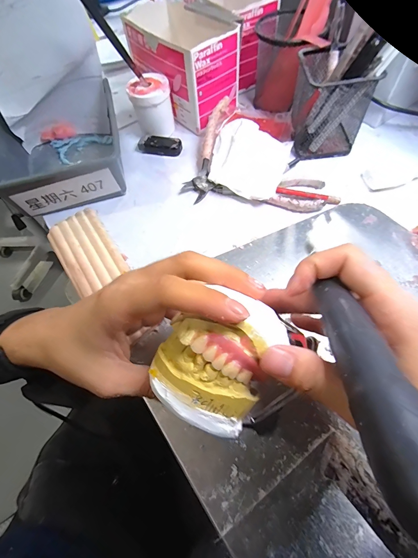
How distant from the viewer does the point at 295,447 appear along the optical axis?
226 millimetres

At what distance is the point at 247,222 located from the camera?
13.19 inches

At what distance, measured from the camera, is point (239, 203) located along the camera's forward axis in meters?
0.35

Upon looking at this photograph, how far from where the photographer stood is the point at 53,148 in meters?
0.42

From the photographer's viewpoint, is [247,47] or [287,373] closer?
[287,373]

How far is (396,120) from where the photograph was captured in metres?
0.40

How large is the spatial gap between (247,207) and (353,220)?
123 millimetres

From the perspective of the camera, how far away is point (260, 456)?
0.23 m

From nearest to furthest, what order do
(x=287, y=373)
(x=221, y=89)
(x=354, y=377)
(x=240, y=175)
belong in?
(x=354, y=377), (x=287, y=373), (x=240, y=175), (x=221, y=89)

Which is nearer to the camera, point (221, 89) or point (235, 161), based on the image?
point (235, 161)

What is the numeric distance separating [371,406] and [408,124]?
1.467 feet

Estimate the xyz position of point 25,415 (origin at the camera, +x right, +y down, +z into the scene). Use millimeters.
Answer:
(-712, 527, 1098)

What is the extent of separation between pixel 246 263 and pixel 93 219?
195 millimetres

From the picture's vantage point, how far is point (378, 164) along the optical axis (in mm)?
363

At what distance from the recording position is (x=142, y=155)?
0.41 m

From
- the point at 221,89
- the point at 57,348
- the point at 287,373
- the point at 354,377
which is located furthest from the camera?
the point at 221,89

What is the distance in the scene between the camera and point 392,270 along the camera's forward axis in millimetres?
291

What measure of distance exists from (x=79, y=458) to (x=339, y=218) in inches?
18.98

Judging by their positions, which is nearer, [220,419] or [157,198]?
[220,419]

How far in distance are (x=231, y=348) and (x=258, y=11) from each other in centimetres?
46.0

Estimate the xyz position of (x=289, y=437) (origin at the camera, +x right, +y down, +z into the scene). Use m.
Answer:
(0.066, 0.128, 0.229)

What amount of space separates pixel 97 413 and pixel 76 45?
51.1 centimetres

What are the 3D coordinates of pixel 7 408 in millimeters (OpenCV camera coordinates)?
(-767, 493, 1078)
